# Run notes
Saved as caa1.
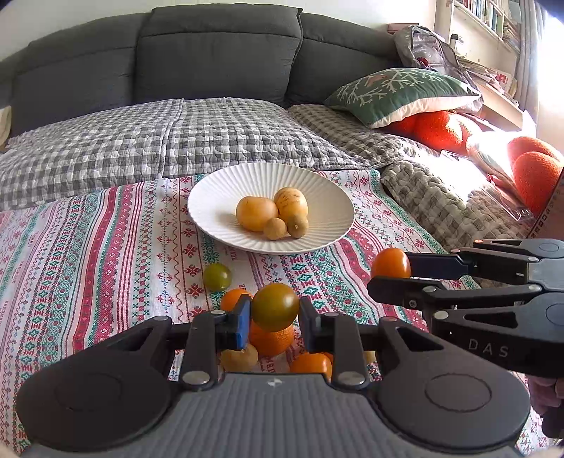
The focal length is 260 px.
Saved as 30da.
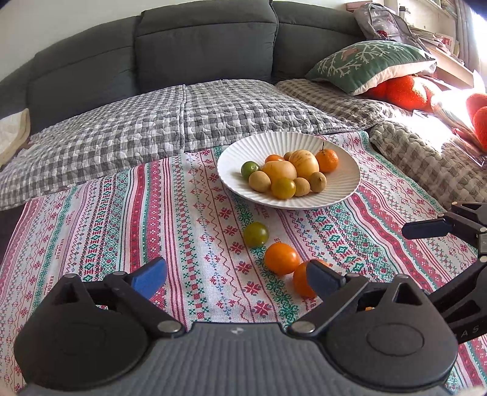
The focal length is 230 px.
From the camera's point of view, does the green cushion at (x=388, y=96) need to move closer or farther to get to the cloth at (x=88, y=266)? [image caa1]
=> closer
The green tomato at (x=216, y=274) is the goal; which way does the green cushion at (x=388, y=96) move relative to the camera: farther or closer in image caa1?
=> closer
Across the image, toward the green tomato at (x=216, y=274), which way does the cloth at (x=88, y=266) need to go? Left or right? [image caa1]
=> right
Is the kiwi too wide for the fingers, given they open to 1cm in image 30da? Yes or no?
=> yes
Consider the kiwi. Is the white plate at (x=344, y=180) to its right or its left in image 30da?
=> right
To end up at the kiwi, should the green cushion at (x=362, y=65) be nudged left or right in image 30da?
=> left
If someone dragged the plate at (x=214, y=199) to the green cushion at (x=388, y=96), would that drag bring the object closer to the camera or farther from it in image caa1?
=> farther
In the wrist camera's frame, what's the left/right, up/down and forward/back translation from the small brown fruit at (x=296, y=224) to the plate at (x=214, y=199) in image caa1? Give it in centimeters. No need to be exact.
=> left: 10 / up: 4 / forward: 5
